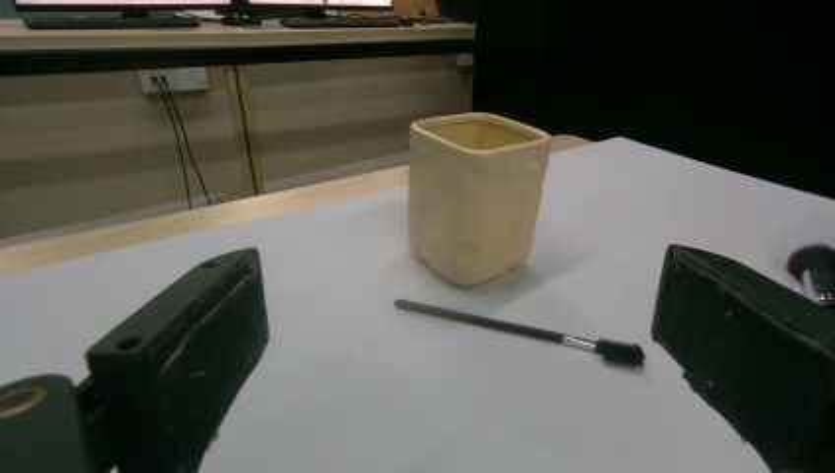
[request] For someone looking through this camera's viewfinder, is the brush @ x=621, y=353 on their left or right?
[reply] right
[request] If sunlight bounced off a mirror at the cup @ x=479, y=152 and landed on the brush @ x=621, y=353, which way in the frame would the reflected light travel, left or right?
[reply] right
